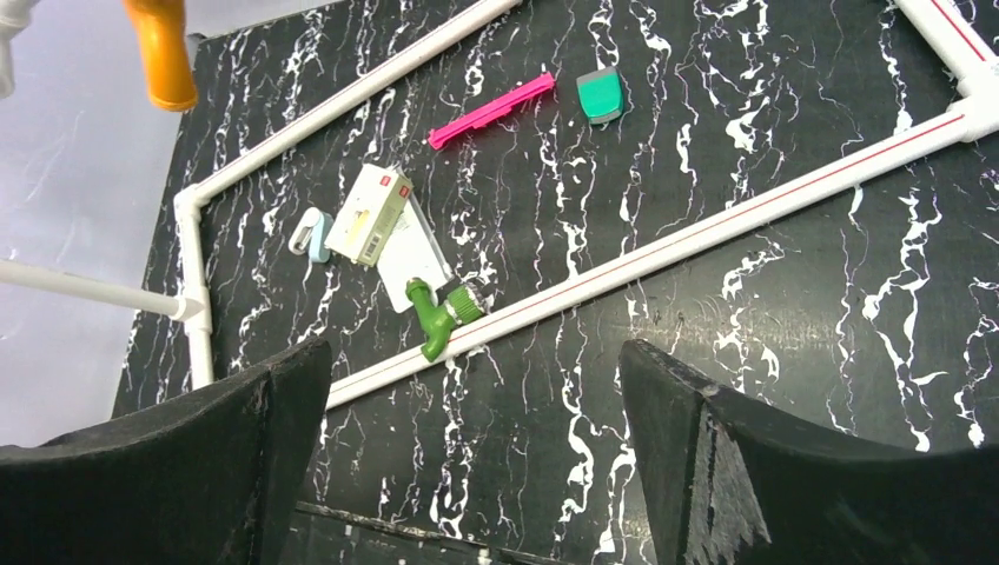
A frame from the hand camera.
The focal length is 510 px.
If the green faucet seen at column 460, row 311 were put where the orange faucet seen at column 167, row 24 is and the orange faucet seen at column 167, row 24 where the green faucet seen at column 460, row 311 is, would the orange faucet seen at column 167, row 24 be moving away from the camera?
Answer: Yes.
If a portrait-mode effect kept the foreground crisp and blurred the background, which of the orange faucet seen at column 167, row 24 or the green faucet seen at column 460, row 311 would end up blurrier?
Answer: The green faucet.
Judging by the camera image, is 'the gripper is not to the left of the orange faucet seen at column 167, row 24' true or false?
Answer: True.
To shift a digital zoom from framing the orange faucet seen at column 167, row 24 to framing the green faucet seen at column 460, row 311, which horizontal direction must the view pan in the image, right or left?
Answer: Right.
